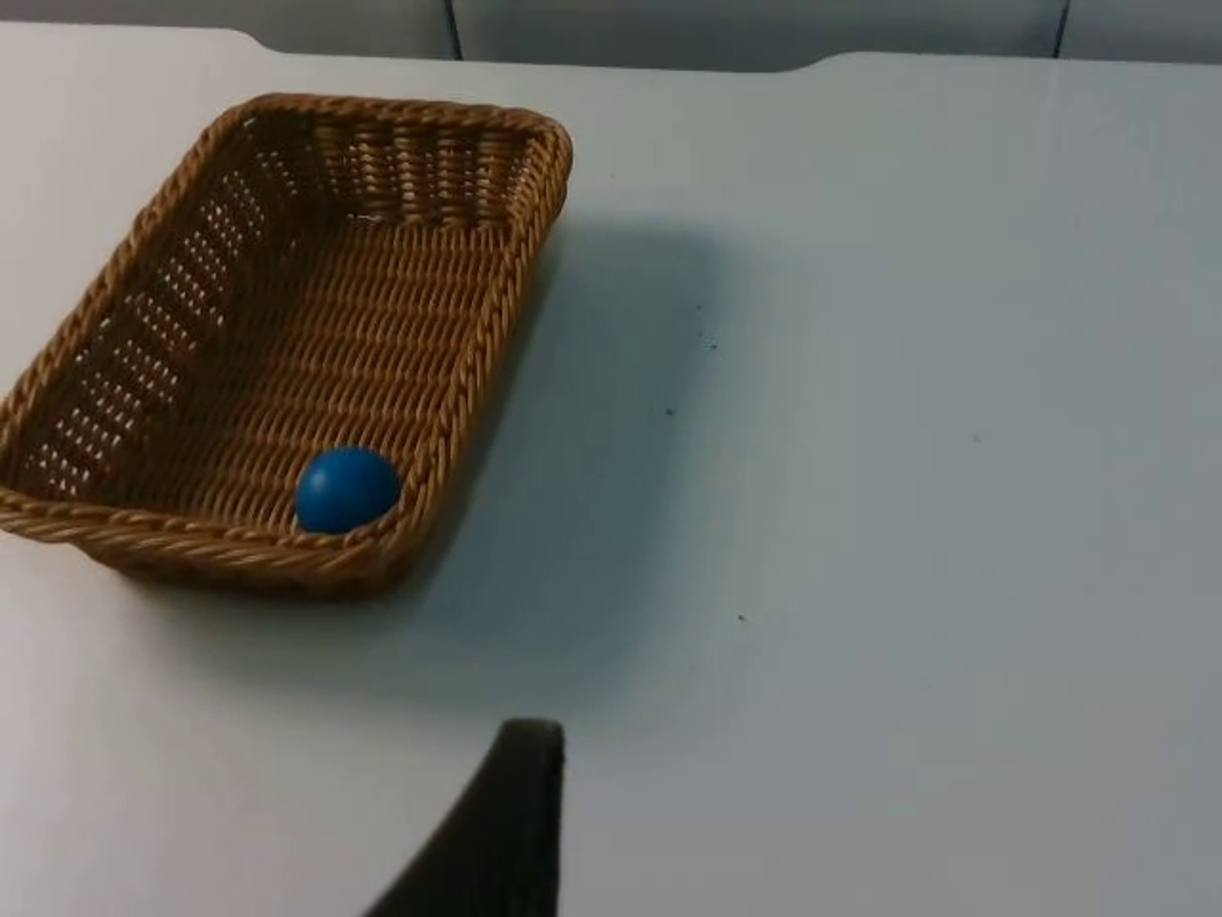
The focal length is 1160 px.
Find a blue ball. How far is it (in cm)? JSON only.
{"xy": [346, 488], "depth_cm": 45.3}
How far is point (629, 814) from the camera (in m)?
0.409
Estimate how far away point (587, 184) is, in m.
0.649
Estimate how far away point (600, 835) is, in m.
0.404
